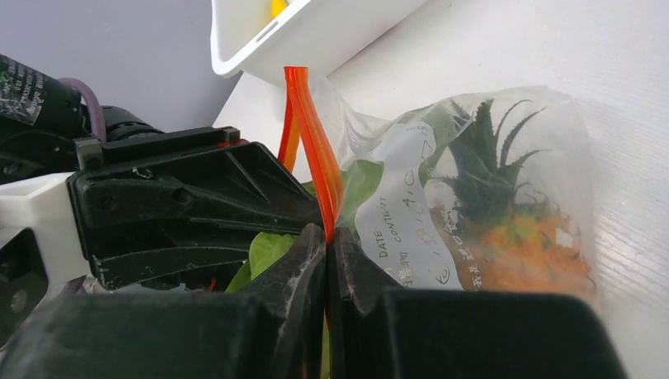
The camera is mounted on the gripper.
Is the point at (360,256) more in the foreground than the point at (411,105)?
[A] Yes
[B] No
[A] Yes
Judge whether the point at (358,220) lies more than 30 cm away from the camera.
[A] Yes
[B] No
[B] No
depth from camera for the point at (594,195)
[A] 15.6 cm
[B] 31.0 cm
[B] 31.0 cm
